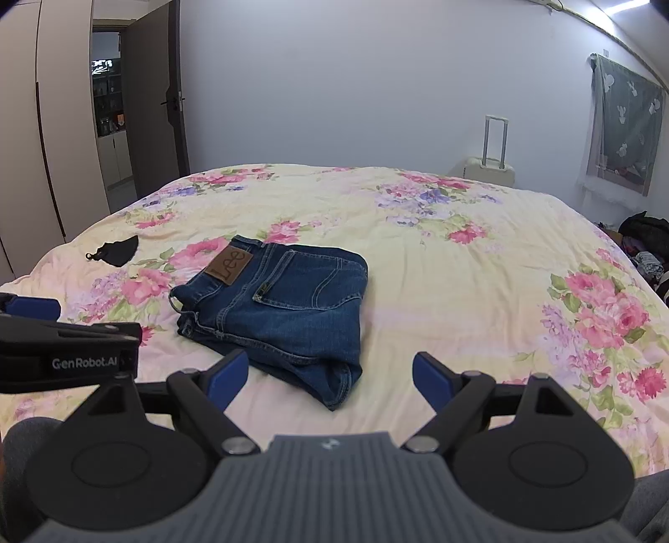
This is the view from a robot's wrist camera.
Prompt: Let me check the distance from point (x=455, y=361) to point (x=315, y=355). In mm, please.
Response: 180mm

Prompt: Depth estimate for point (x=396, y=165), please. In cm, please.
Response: Point (x=396, y=165) sits about 220.3cm away.

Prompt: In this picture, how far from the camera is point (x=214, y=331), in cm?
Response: Close to 39.2cm.

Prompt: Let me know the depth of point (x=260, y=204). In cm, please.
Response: I'd say 86.8cm.

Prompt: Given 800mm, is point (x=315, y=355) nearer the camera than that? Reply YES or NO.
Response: YES.

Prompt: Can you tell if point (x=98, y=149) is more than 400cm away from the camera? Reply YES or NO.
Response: NO.

